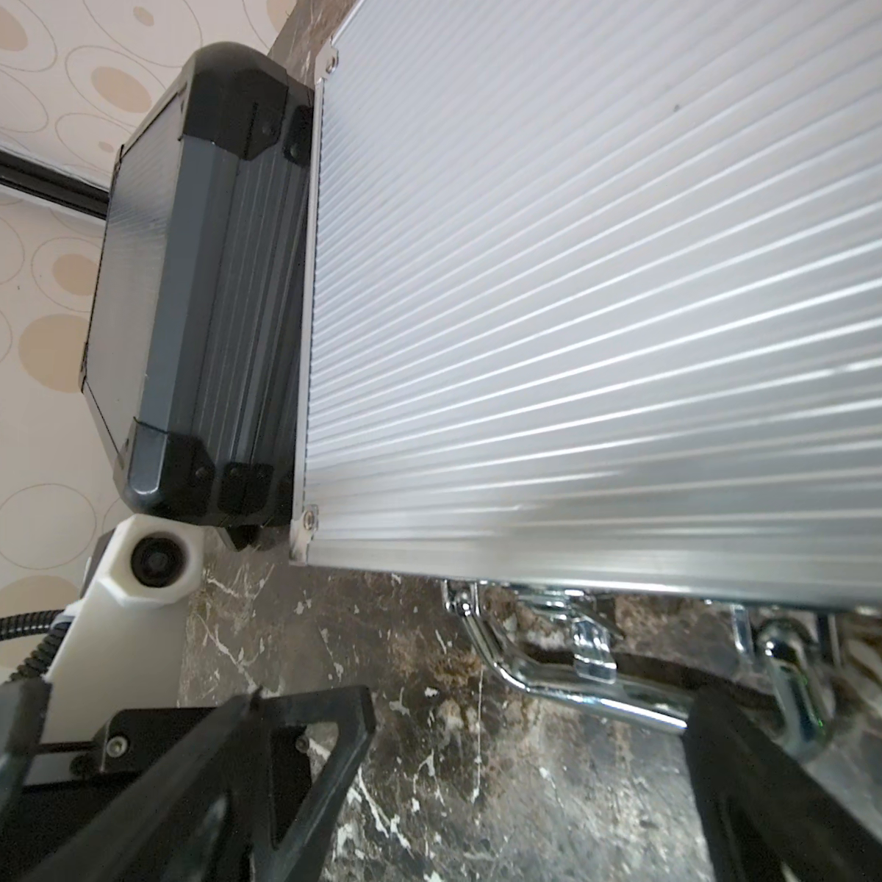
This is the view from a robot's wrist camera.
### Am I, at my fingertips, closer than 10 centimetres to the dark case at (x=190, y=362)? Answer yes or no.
no

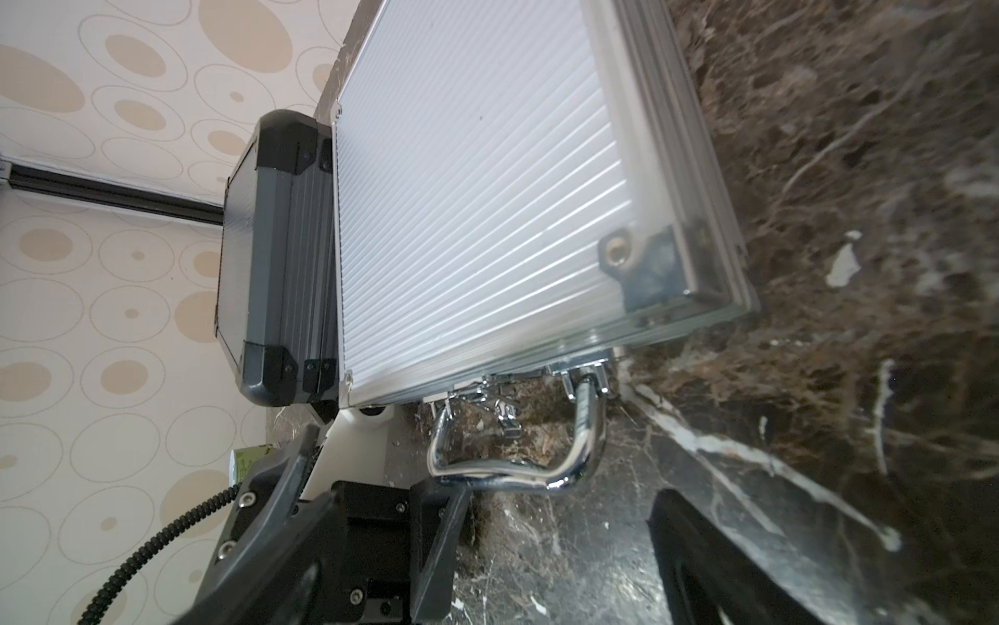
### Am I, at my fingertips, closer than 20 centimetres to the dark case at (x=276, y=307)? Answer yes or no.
no

